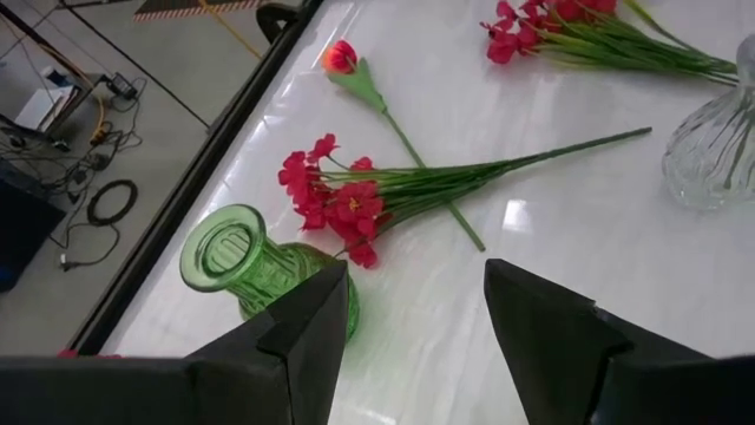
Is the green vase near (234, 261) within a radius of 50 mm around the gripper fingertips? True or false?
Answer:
false
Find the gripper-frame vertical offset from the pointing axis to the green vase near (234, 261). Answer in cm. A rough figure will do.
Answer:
It's 3 cm down.
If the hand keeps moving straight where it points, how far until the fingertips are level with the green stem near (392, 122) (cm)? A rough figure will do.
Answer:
That'd be 30 cm.
